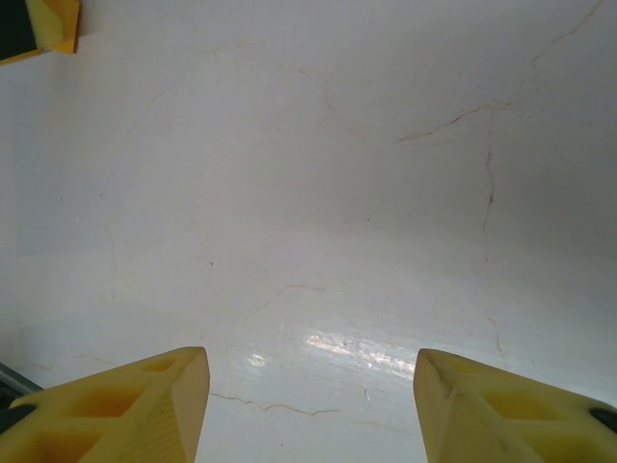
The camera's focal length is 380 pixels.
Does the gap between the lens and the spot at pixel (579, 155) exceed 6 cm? yes
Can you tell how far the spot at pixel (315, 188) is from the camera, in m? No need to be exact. about 0.19 m
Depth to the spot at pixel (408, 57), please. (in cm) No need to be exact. about 16 cm
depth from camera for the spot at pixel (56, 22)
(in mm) about 262 mm
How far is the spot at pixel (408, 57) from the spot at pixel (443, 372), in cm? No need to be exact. about 13 cm
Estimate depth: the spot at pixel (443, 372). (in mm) about 77 mm
